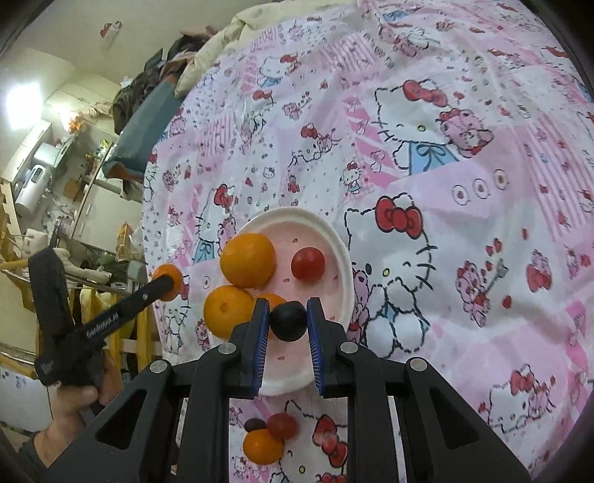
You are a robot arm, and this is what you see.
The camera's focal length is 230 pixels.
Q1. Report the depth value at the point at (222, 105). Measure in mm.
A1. 451 millimetres.

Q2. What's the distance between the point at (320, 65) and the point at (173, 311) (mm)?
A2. 478 millimetres.

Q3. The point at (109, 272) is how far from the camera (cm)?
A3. 175.6 centimetres.

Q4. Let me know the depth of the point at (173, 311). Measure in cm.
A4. 32.6 centimetres.

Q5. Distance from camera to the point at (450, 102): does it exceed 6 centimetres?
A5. Yes.

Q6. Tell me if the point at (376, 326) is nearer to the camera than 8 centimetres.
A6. No.

